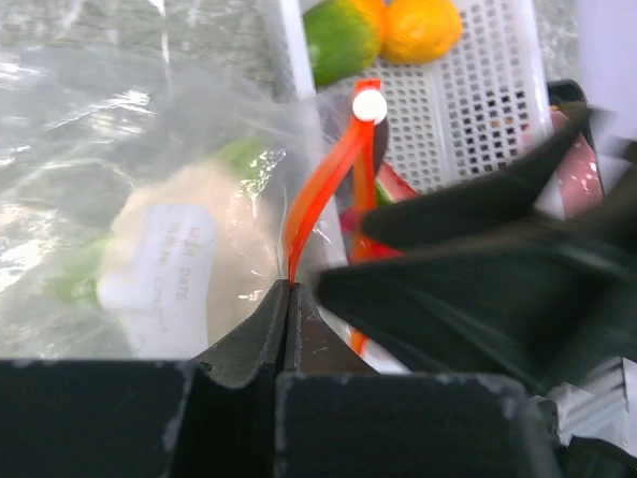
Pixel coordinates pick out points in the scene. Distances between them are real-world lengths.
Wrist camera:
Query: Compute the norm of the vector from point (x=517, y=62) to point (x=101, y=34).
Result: approx. 0.362 metres
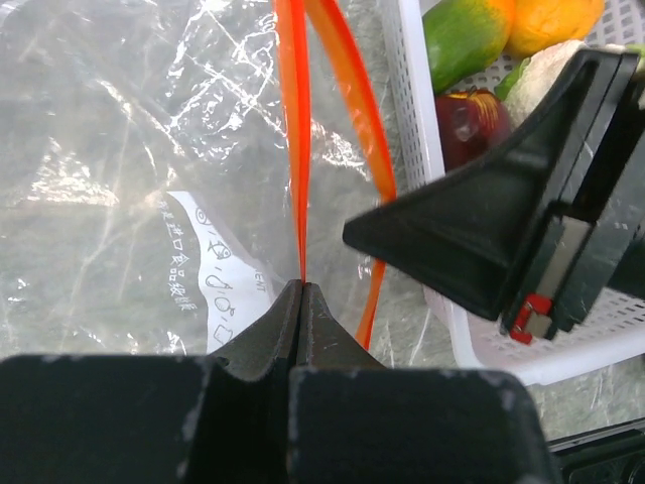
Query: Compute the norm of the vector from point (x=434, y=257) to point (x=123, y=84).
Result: approx. 0.266 metres
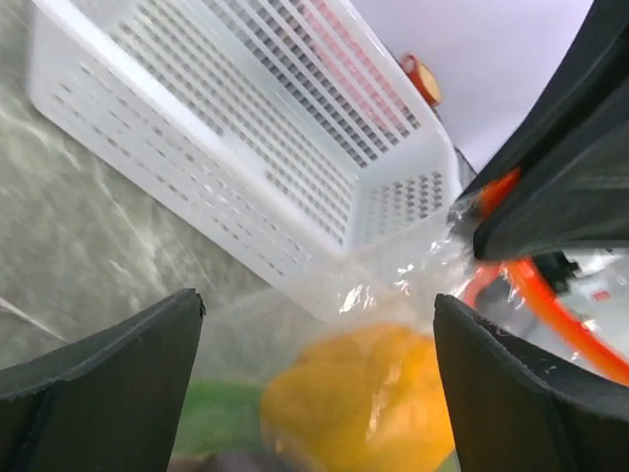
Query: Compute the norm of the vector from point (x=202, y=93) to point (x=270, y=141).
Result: approx. 0.073 metres
